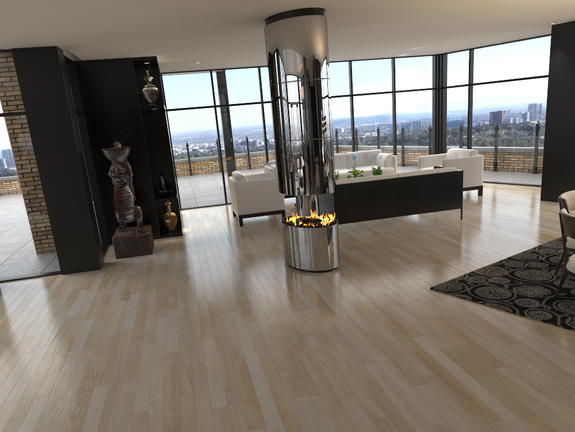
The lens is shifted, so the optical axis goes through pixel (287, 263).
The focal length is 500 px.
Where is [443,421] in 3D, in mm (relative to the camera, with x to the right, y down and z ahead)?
(901, 909, 2857)

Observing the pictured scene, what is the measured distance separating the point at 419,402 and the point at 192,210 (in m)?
8.05

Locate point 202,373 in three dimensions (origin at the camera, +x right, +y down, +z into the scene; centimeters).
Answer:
(-62, 81, 363)

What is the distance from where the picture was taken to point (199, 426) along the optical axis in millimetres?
3006

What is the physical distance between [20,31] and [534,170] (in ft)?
29.3

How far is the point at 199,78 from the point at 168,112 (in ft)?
3.07

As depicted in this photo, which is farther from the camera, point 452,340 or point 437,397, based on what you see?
point 452,340

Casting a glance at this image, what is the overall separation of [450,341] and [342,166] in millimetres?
7426

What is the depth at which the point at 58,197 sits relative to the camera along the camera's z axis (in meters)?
6.21

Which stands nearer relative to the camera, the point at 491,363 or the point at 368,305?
the point at 491,363

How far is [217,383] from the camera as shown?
11.4 feet

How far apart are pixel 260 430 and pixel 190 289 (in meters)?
2.79

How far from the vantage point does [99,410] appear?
3267 mm

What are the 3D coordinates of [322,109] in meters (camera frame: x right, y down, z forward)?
(0.36, -1.60, 5.15)

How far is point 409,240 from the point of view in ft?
22.0

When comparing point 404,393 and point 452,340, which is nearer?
point 404,393

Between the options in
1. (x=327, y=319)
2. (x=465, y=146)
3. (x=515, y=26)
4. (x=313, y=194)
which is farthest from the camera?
(x=465, y=146)

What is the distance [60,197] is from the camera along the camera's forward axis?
6216mm

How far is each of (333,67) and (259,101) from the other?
175 centimetres

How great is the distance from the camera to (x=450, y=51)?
10480 millimetres

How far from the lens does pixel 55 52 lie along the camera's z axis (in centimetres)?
579

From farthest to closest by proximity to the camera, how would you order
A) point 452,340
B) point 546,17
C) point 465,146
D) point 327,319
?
point 465,146 → point 546,17 → point 327,319 → point 452,340

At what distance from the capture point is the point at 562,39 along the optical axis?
757 cm
